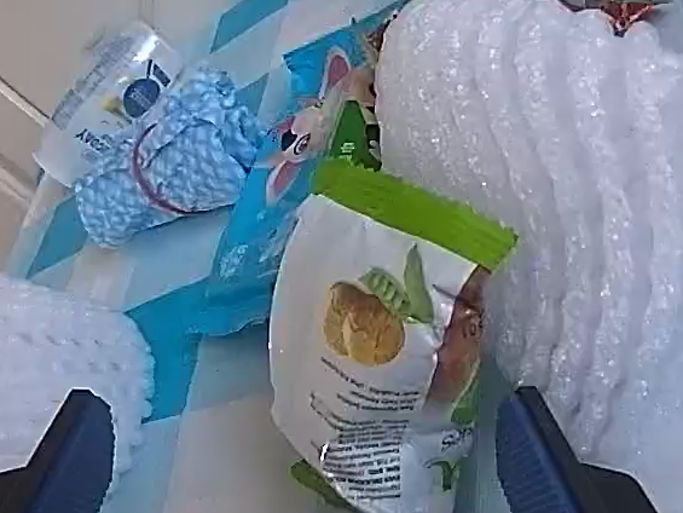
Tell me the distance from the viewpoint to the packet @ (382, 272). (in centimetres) 12
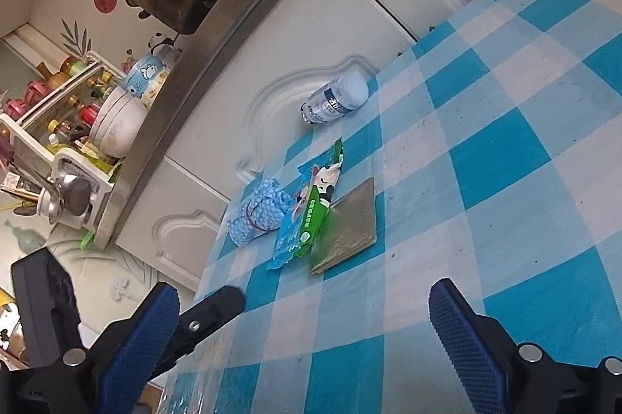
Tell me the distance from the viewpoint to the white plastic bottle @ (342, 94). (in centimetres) 36
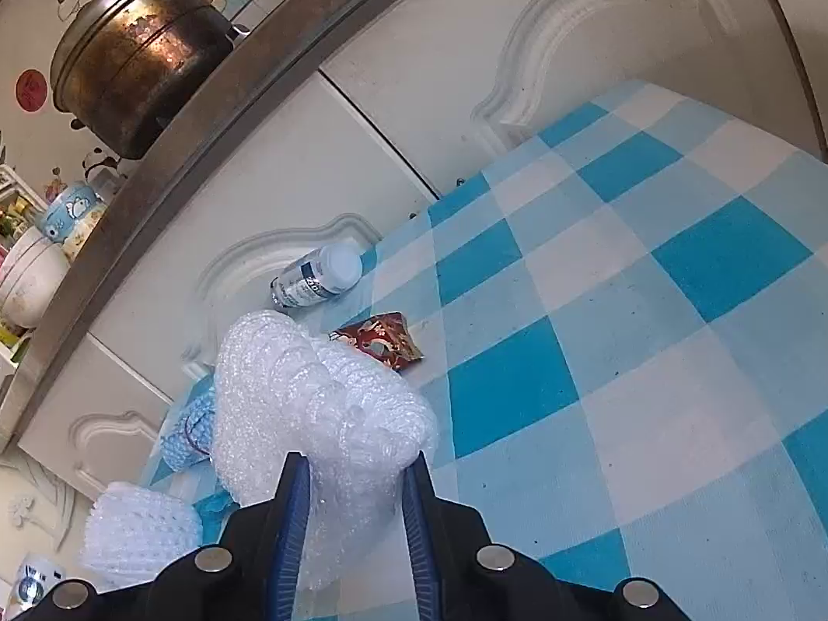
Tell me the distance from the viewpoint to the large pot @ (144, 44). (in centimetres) 46
